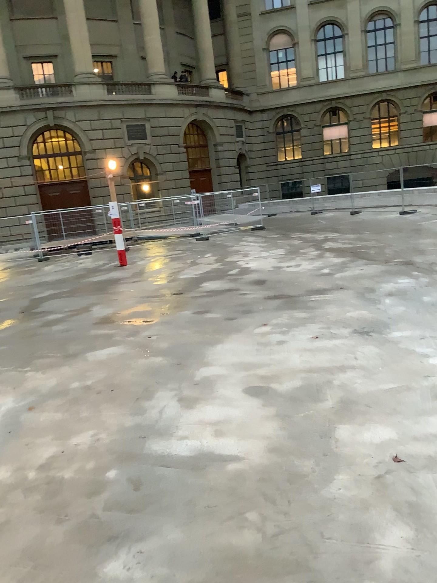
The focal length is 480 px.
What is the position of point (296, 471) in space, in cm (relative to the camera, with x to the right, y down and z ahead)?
(51, 121, 313)

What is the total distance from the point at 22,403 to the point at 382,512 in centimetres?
341

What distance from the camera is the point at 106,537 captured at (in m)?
2.76

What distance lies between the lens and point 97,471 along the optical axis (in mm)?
3412

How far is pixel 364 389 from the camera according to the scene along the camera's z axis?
407cm

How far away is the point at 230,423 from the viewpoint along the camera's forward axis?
3830 mm

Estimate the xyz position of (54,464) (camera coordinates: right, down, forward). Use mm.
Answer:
(-1200, 1321, 3557)

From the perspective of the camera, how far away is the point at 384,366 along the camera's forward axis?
14.6ft

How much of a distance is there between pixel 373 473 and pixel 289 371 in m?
1.70

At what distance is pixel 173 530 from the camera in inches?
108

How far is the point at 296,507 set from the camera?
2.81 m

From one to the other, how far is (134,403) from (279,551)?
220cm

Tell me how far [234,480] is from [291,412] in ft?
3.03

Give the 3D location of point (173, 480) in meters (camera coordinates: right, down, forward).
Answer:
(-0.30, 1.30, 3.20)

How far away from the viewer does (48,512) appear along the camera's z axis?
304cm

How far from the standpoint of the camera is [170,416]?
4.06 meters
